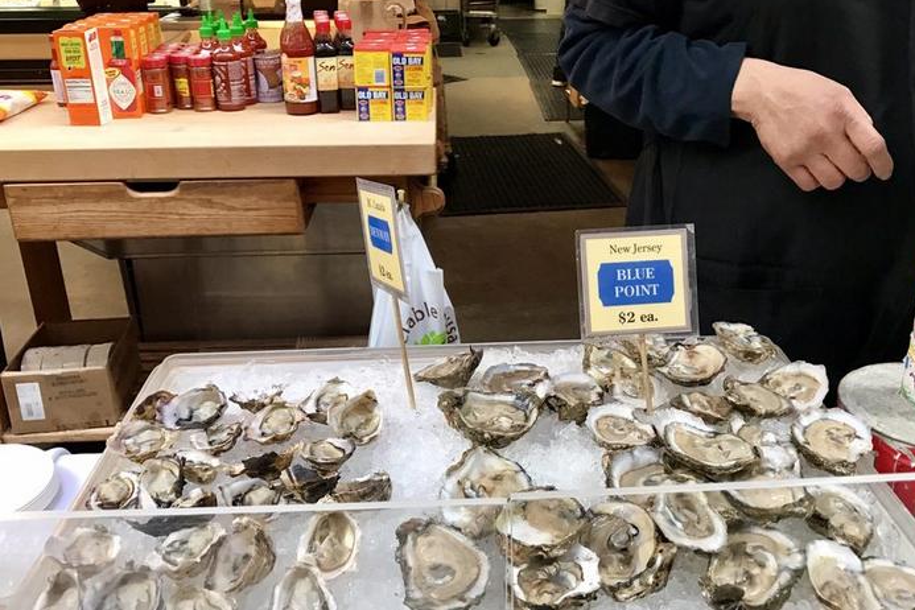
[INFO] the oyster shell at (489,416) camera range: 1.32 m.
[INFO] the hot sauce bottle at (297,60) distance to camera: 2.20 m.
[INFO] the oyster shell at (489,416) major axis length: 0.10 m.
